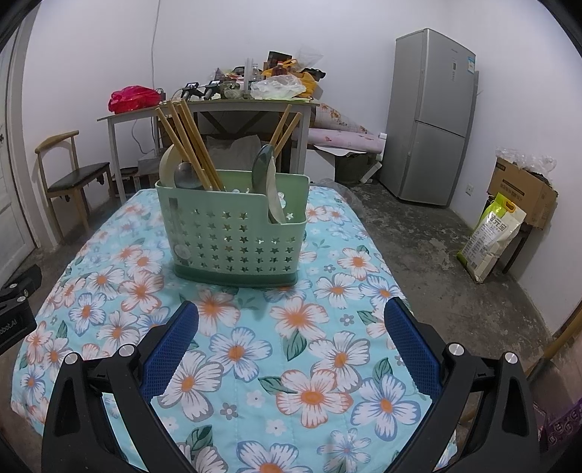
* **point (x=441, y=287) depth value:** 40 inches
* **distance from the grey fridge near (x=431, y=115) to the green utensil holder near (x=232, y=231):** 77 inches
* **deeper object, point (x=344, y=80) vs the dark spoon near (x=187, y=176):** point (x=344, y=80)
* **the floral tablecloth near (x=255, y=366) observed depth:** 8 inches
